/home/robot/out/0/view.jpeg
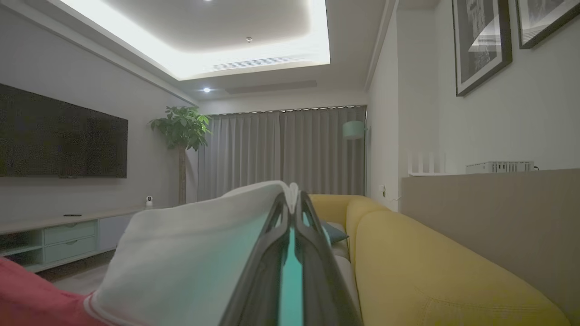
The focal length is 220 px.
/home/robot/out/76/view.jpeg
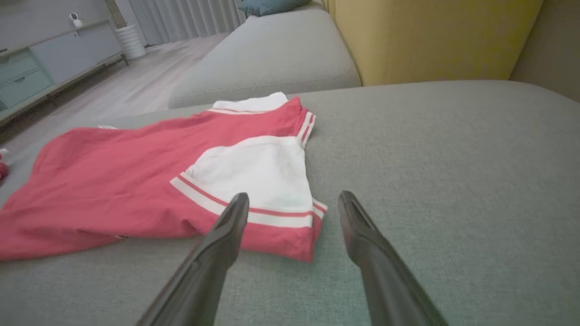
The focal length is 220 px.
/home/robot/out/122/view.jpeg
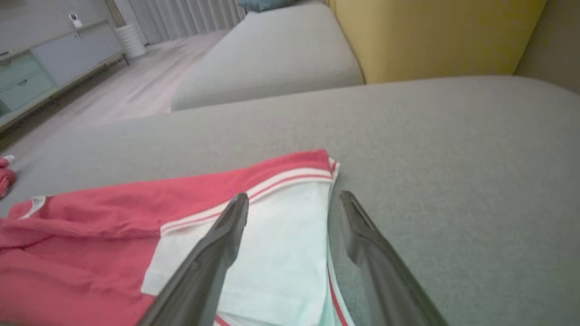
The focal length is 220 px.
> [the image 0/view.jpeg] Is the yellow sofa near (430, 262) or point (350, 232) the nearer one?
The yellow sofa near (430, 262)
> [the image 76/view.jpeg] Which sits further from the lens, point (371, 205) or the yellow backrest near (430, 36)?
The yellow backrest near (430, 36)
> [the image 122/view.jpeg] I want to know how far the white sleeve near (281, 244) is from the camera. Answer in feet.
0.6 feet
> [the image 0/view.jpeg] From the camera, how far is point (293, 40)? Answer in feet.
9.1 feet
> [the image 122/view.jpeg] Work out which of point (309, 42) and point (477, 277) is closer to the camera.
Point (477, 277)
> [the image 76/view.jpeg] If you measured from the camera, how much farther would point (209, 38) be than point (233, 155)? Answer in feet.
9.4 feet
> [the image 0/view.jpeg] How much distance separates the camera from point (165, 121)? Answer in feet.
10.6 feet
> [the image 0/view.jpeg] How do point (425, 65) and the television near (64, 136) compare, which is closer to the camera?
Point (425, 65)
